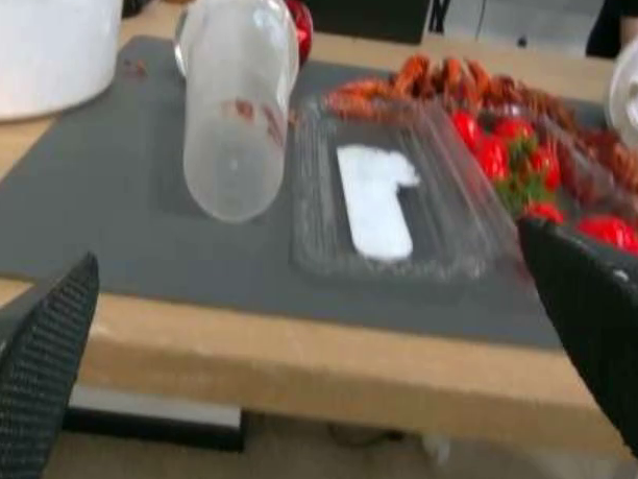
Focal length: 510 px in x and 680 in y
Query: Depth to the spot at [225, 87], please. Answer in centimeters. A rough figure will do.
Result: 28
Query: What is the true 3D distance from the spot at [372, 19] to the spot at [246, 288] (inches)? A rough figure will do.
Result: 22
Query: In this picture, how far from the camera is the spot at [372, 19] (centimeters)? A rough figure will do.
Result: 73
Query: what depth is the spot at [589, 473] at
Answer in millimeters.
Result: 1322
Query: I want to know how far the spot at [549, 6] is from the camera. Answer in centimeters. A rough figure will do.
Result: 284
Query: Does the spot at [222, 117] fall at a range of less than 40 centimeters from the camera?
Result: yep
